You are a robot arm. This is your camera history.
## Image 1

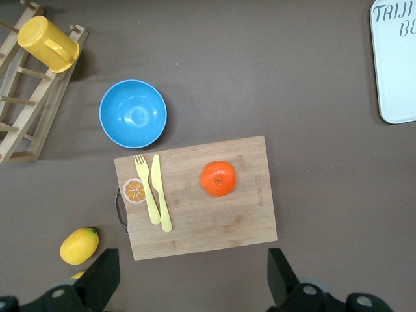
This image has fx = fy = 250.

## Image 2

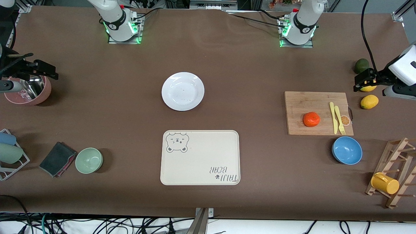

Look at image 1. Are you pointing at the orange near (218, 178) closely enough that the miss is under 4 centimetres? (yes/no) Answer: yes
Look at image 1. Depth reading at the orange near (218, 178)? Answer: 49 centimetres
